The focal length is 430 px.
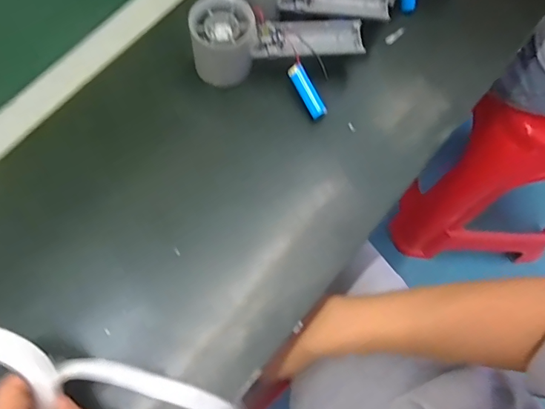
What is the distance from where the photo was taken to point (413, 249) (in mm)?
1109

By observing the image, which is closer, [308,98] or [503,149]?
[308,98]

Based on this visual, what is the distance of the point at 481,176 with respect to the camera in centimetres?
88.6

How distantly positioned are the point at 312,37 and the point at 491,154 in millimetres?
545

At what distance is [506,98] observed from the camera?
75.2 cm

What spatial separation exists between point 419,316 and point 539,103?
498 millimetres

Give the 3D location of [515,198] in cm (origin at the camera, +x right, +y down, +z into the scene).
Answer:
(59.5, -0.7, 112.3)

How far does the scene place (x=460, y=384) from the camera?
417 mm

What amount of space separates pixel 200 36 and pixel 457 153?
651mm

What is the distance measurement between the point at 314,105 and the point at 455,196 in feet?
2.11

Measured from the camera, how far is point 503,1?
0.49 m

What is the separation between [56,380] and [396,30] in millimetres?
447

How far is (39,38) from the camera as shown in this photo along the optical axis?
1.761 feet

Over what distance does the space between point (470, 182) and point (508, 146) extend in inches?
4.85

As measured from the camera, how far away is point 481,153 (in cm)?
84.8

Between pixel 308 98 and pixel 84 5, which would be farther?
pixel 84 5

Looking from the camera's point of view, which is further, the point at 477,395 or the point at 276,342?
the point at 477,395

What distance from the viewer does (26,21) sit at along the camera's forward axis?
52.7 centimetres

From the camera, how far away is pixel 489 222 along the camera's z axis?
1255 millimetres

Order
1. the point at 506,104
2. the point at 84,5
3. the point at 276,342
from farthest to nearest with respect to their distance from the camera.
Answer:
the point at 506,104, the point at 84,5, the point at 276,342

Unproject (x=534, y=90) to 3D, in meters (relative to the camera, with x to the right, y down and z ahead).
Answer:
(0.394, -0.167, 0.710)

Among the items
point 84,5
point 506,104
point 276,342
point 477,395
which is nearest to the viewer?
point 276,342

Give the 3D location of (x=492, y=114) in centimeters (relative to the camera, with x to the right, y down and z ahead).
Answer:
(36.9, -14.7, 78.1)
